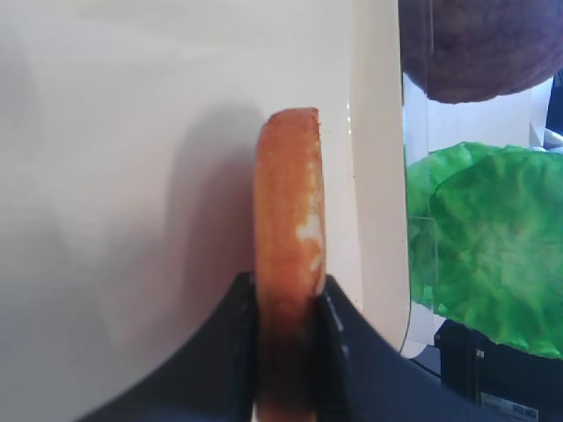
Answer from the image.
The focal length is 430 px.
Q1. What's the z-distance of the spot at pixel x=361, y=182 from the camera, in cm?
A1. I'd estimate 22.3 centimetres.

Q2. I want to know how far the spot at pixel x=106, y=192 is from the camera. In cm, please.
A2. Estimated at 11.9 centimetres.

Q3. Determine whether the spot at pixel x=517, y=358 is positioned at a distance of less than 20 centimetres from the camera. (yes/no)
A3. No.

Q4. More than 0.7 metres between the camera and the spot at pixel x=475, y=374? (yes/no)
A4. No.

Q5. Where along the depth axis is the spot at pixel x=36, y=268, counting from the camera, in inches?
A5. 4.2 inches, roughly.

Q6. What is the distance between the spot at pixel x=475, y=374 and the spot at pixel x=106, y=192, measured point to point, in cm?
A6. About 40.8 centimetres.

